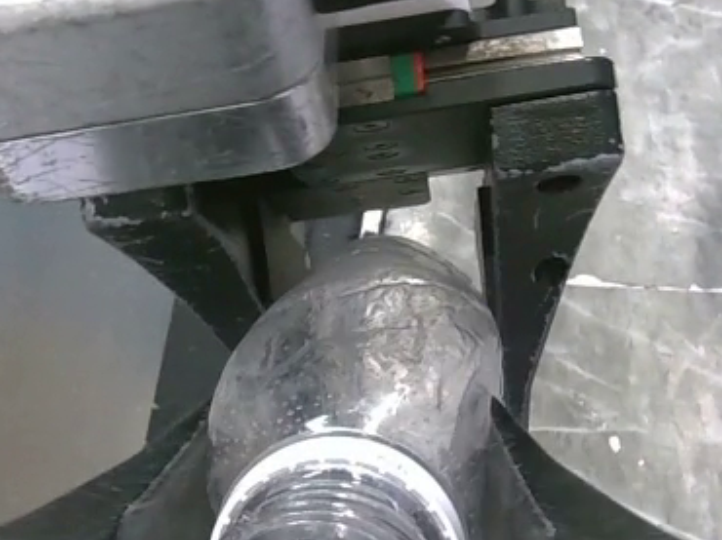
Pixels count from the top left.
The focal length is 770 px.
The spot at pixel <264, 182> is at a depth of 7.0 inches.
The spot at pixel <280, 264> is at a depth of 7.0 inches.
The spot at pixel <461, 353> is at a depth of 6.0 inches.
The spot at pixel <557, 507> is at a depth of 3.4 inches.
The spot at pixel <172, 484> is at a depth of 3.8 inches.
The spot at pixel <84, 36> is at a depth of 2.9 inches.
